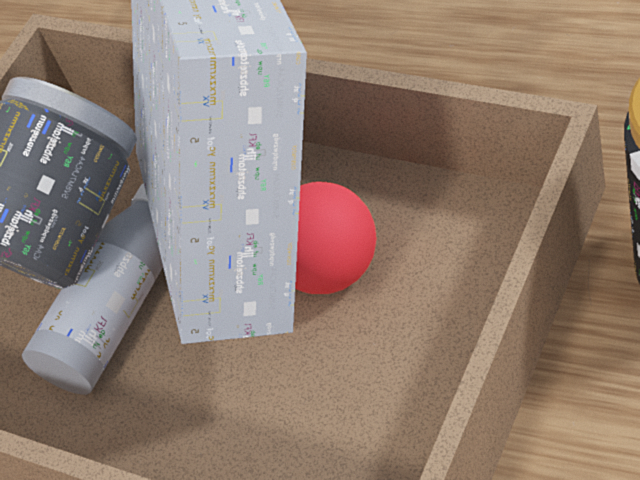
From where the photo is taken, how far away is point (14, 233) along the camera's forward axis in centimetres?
73.2

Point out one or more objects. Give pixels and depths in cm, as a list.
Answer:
- ball [332, 238]: 75.5 cm
- box [221, 158]: 64.6 cm

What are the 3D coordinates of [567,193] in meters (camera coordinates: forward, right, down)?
(0.729, 0.136, -0.026)

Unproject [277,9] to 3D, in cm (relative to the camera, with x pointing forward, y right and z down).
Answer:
(66.2, -2.1, -11.5)

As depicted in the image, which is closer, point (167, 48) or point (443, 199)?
point (167, 48)

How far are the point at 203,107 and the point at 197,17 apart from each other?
51mm

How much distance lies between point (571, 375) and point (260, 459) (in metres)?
0.180

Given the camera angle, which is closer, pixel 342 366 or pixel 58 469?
pixel 58 469

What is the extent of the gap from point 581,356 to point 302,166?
0.766 feet

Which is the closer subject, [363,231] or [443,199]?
[363,231]

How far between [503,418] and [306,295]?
6.26 inches

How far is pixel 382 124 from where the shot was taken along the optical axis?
2.722ft

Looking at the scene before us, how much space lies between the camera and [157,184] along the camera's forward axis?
2.476ft

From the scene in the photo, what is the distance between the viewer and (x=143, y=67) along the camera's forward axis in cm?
77.5

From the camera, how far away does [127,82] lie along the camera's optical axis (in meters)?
0.915

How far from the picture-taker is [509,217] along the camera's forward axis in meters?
0.806

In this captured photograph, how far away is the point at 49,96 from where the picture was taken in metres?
0.750

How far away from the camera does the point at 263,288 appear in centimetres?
69.5
